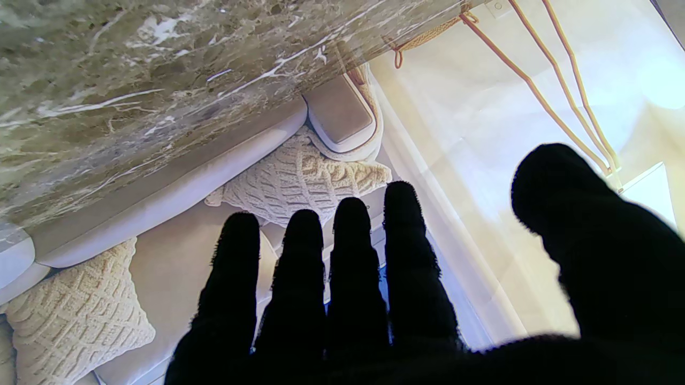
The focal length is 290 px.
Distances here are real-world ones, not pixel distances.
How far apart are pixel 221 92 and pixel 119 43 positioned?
148mm

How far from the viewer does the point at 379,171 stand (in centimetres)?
49.4

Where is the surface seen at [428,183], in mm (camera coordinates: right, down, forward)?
(143, -11, 494)

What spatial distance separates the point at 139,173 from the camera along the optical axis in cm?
46.8

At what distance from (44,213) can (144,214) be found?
0.402 ft

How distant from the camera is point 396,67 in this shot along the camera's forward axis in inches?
20.58

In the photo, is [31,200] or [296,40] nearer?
[296,40]

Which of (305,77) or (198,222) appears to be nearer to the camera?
(305,77)

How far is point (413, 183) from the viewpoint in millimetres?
493

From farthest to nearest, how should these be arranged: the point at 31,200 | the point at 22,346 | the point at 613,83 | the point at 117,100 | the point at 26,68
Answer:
the point at 613,83, the point at 22,346, the point at 31,200, the point at 117,100, the point at 26,68

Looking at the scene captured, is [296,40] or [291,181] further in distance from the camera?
[291,181]

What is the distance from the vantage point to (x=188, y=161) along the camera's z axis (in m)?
0.489

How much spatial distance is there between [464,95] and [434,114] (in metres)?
0.067

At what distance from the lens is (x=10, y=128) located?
0.204 meters

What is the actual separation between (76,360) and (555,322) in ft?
2.469

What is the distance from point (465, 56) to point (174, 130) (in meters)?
0.492

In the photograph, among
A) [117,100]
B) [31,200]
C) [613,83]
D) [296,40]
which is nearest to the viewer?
[117,100]

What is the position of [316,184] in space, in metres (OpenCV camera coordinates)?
(-0.046, -0.008, 0.489)

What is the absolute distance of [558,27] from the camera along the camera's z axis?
53.6cm

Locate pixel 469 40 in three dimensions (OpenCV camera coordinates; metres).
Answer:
(0.229, -0.272, 0.531)

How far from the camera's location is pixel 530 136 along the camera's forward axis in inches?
20.36

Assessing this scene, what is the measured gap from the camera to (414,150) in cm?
50.2

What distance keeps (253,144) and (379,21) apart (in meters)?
0.272
